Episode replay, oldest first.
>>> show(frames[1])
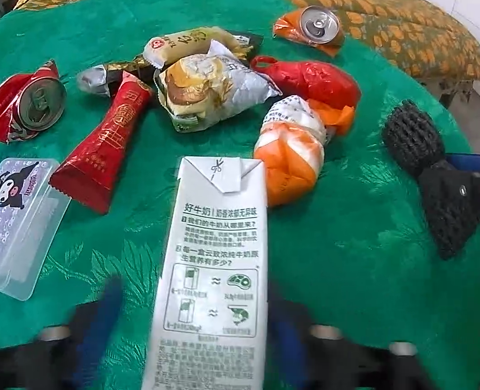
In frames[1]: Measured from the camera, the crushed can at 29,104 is 18 cm away.
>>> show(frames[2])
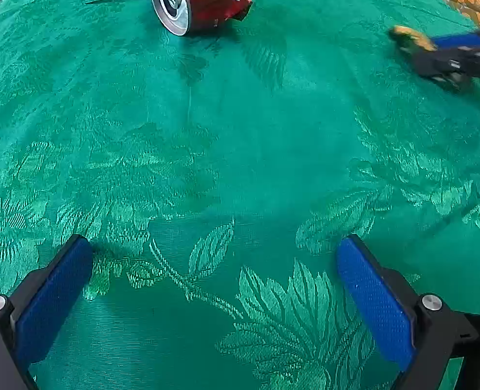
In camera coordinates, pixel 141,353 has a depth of 9 cm.
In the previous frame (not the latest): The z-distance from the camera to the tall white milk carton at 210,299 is 9 cm.
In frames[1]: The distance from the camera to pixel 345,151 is 20 cm.
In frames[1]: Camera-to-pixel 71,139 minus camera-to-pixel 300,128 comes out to 4 cm.
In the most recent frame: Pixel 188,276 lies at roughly 11 cm from the camera.
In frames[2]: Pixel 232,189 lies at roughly 13 cm from the camera.
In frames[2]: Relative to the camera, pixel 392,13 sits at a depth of 24 cm.
